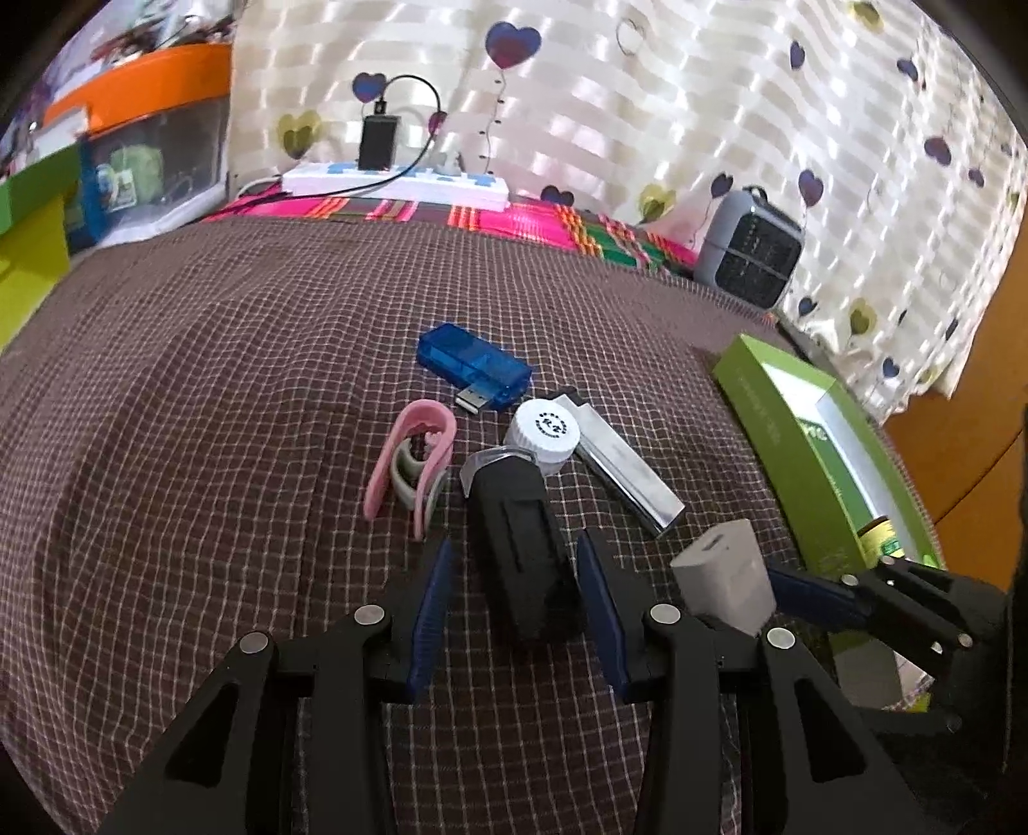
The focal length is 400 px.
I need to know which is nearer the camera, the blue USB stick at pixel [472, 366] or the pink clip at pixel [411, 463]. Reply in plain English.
The pink clip.
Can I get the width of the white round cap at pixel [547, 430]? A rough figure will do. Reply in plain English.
Close to 3 cm.
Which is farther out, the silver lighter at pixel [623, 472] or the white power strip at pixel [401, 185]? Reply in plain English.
the white power strip
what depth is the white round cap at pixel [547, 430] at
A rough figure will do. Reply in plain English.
Approximately 15 cm.
